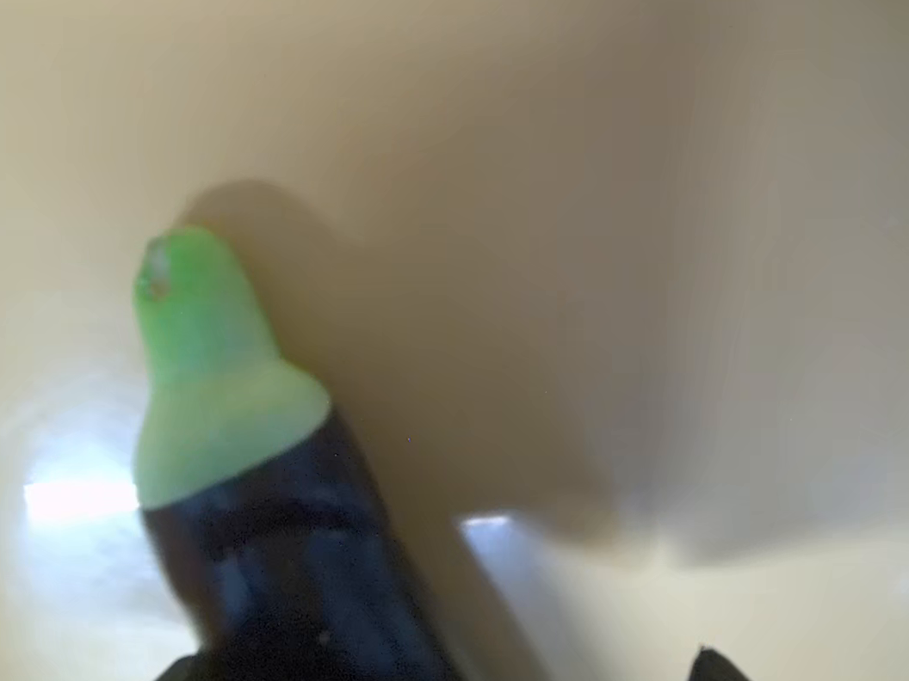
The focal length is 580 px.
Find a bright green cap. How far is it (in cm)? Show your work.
Position in the image: (197, 340)
Endpoints: (138, 274), (245, 469)
Apparent span = sqrt((245 - 138)^2 + (469 - 274)^2) = 222 px
Real span ≈ 2.9 cm
Distance from the camera = focal length * real span / apparent span = 580 * 2.9 / 222 = 7.6 cm
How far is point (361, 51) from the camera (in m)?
0.077
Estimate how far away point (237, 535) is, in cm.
7.3
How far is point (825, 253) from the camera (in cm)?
9.5
